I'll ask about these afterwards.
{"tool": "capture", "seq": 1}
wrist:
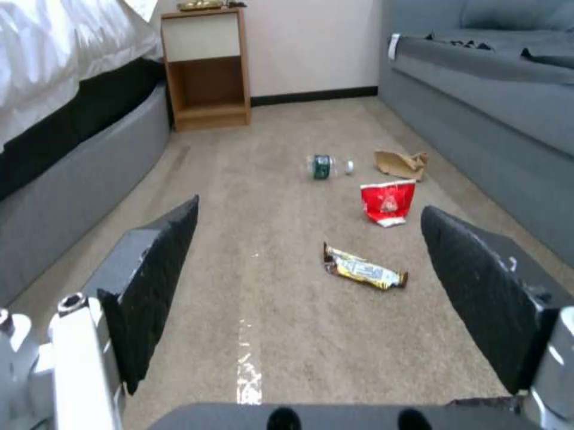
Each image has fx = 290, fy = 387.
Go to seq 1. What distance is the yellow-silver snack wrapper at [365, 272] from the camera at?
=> approx. 67.1 centimeters
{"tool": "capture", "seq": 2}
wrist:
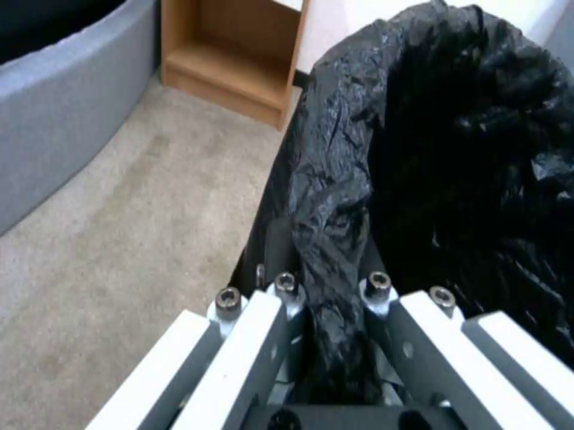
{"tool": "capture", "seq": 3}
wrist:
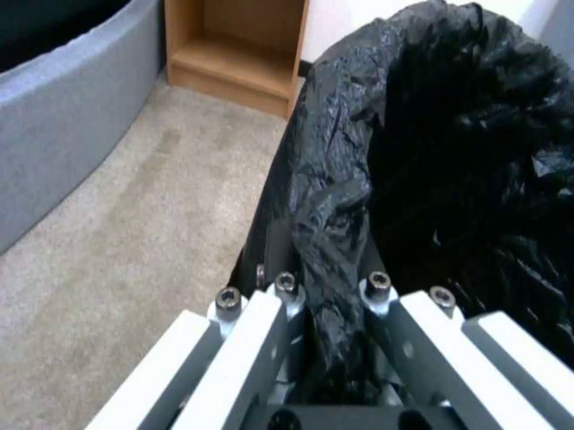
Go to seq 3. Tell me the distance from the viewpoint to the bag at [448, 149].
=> approx. 19.9 centimeters
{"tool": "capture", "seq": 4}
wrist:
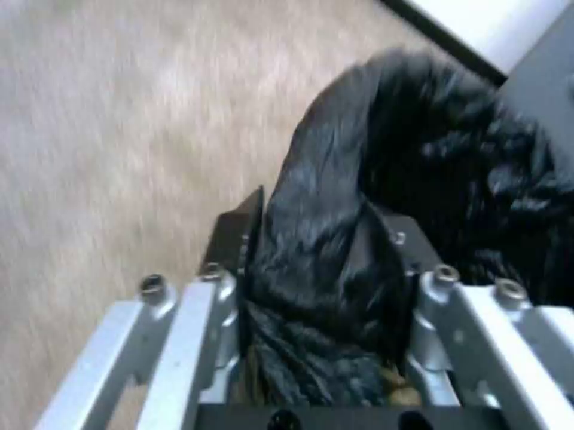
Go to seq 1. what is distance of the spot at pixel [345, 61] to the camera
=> approx. 182.2 centimeters
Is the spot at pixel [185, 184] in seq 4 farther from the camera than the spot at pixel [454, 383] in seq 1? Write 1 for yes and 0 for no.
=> 0
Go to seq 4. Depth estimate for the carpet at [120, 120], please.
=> approx. 39.5 centimeters
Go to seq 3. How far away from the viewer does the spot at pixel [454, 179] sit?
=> approx. 20.9 centimeters
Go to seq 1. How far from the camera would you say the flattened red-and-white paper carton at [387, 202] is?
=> approx. 83.4 centimeters
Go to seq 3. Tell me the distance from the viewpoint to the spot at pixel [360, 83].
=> approx. 11.9 centimeters
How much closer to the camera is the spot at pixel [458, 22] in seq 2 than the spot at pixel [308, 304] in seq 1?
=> 47.8 centimeters
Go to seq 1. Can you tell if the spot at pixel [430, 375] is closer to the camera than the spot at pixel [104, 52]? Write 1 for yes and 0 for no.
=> 1
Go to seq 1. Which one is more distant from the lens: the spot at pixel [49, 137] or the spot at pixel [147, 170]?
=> the spot at pixel [147, 170]
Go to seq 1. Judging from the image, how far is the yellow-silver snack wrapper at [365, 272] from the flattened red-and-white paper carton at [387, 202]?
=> approx. 23.1 centimeters
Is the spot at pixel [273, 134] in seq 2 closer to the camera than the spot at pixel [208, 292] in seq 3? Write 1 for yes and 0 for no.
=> 0
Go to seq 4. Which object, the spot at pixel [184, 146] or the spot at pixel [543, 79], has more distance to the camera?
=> the spot at pixel [543, 79]
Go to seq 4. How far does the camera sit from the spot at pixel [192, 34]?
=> approx. 53.0 centimeters
